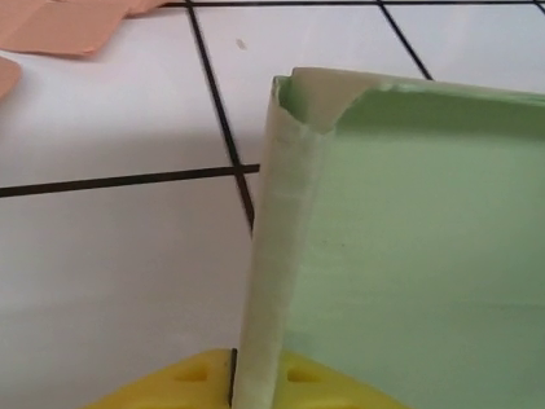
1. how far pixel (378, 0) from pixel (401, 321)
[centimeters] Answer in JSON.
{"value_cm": 19.8}
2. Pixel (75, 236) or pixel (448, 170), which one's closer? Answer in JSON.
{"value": "pixel (448, 170)"}
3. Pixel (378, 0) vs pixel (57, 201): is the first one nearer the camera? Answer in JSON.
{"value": false}
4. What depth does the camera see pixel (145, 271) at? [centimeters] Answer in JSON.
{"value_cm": 15.3}
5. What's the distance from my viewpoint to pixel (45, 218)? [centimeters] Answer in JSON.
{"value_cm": 15.6}
